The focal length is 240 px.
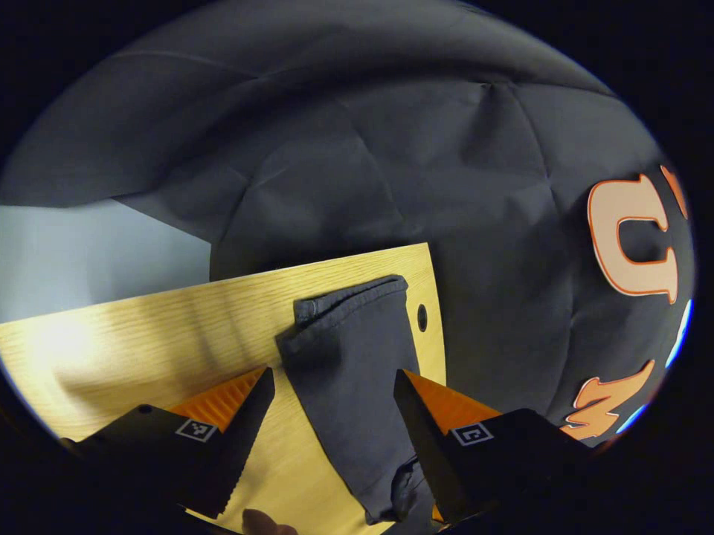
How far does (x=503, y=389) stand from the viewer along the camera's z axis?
453 millimetres

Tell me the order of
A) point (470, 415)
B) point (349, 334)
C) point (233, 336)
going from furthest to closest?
point (349, 334) → point (233, 336) → point (470, 415)

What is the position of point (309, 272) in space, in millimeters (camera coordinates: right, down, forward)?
(-42, 5, 208)

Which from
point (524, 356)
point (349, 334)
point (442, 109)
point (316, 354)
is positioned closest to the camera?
point (316, 354)

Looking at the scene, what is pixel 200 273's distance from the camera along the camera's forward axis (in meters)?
0.728

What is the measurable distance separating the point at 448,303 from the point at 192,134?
72.0 centimetres

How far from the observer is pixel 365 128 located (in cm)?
41.7

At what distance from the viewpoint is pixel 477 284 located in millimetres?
505

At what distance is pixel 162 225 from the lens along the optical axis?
623 millimetres

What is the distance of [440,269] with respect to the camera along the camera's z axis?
561 millimetres

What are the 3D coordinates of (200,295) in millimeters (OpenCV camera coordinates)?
(-95, 19, 121)

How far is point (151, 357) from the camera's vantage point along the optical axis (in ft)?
0.277

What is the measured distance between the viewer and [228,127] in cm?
35.4

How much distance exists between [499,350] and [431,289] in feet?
0.823

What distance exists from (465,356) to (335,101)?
725 mm

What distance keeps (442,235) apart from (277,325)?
480 millimetres

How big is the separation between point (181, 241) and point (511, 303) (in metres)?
1.022

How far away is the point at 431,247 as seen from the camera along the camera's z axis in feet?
1.855

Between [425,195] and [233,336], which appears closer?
[233,336]

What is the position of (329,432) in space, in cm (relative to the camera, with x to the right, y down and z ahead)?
(-2.2, 18.2, 17.7)

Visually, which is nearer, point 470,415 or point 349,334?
point 470,415

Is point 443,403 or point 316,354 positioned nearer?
point 443,403

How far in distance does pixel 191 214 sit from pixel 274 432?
29.98 inches
